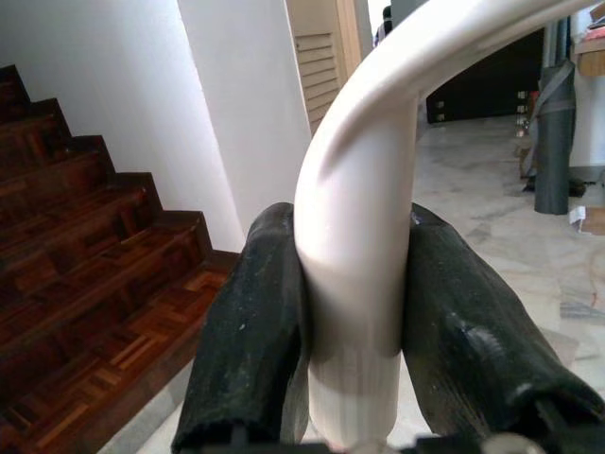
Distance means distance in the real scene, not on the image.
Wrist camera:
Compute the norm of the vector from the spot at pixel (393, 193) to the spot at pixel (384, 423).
Around 6.0 cm, point to point.
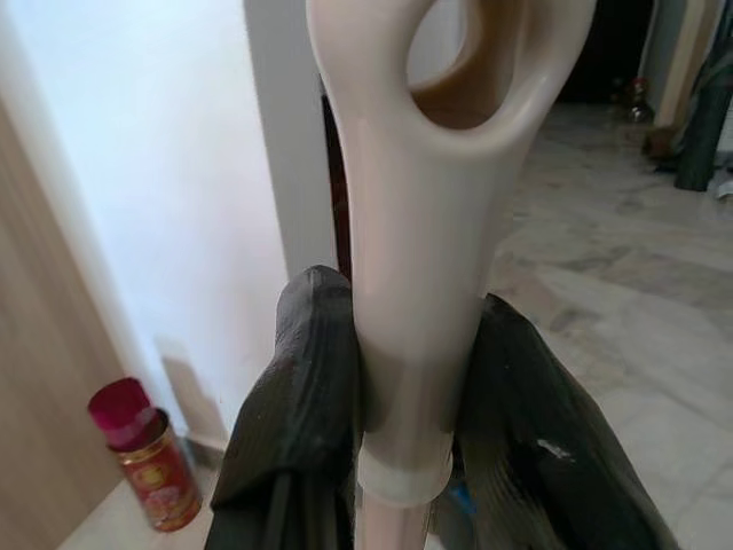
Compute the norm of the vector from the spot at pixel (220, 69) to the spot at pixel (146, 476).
Around 70.5 cm, point to point.
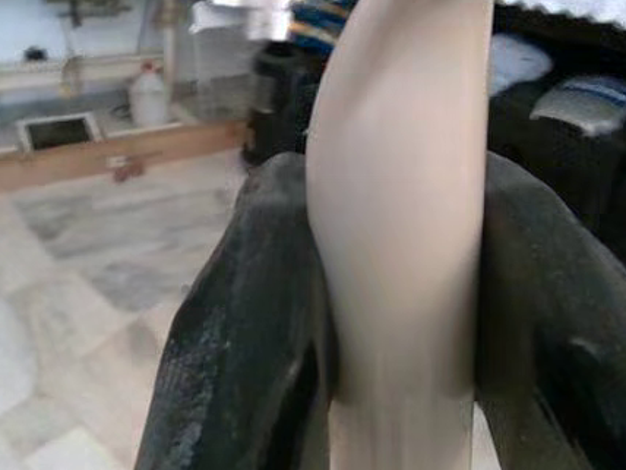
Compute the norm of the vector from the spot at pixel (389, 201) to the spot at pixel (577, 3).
Around 130.1 cm, point to point.
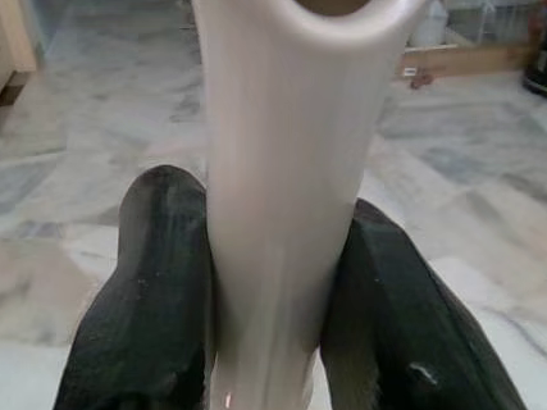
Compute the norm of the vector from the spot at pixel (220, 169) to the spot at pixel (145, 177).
Around 4.9 cm, point to point.
